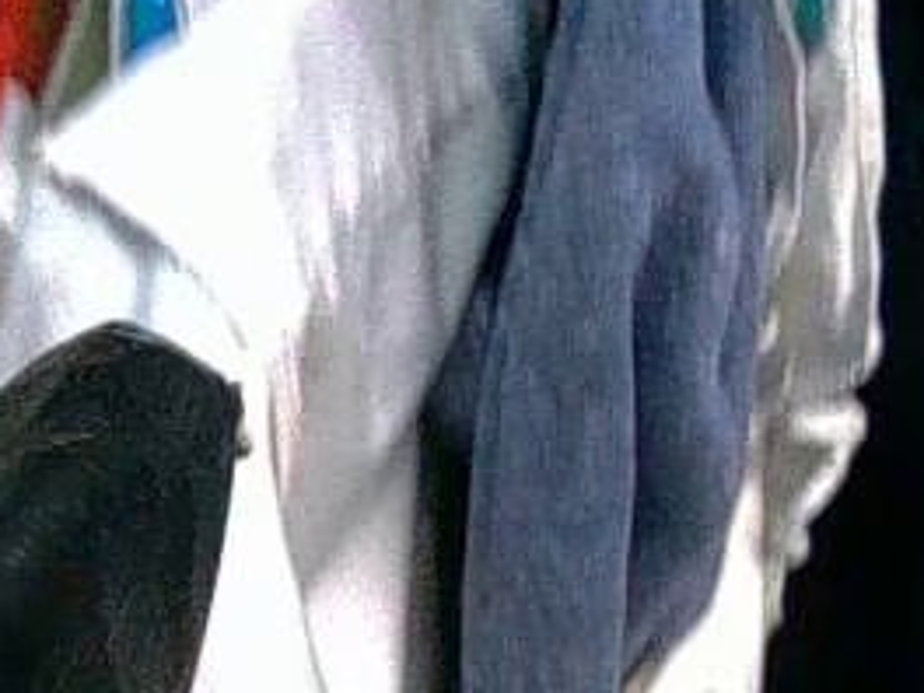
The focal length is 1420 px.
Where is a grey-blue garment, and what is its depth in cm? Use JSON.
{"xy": [607, 320], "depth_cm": 19.3}
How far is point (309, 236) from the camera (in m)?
0.174
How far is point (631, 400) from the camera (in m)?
0.200
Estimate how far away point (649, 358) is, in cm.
20.0
